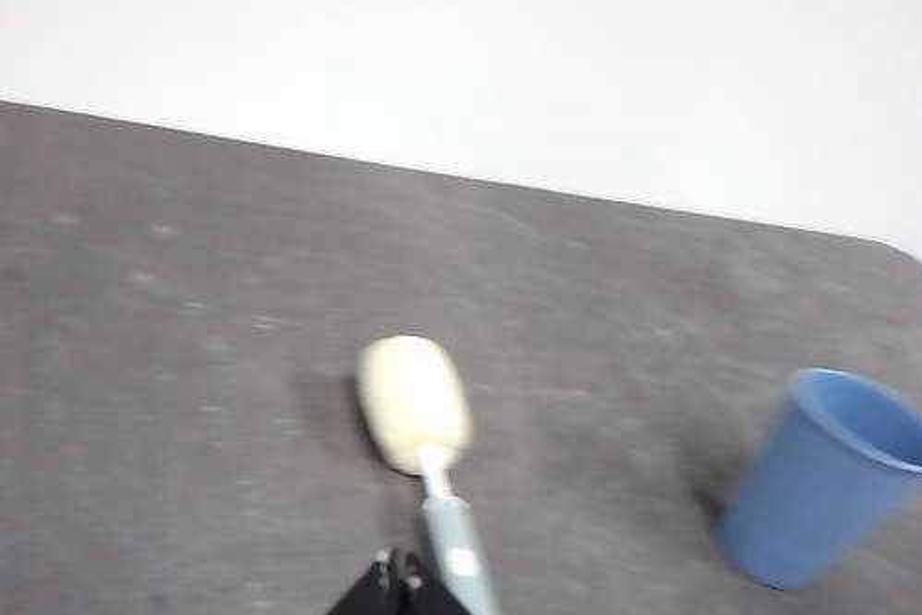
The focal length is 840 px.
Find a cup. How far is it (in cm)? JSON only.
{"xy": [850, 449], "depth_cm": 41.3}
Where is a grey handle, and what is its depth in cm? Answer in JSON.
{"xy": [448, 514], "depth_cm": 41.8}
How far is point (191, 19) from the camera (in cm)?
68.7
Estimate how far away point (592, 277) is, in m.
0.751
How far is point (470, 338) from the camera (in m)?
0.609
